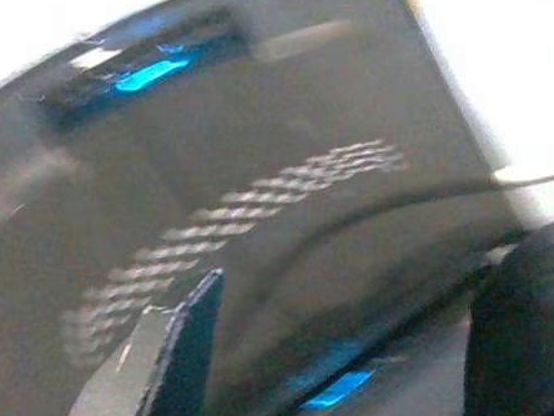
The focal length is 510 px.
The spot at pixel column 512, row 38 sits 50.8 centimetres from the camera.
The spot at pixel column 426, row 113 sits 40.0 centimetres from the camera.
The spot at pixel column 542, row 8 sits 52.0 centimetres from the camera.
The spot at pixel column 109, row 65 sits 32.6 centimetres from the camera.
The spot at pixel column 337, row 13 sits 38.3 centimetres from the camera.
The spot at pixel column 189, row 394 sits 8.5 centimetres from the camera.
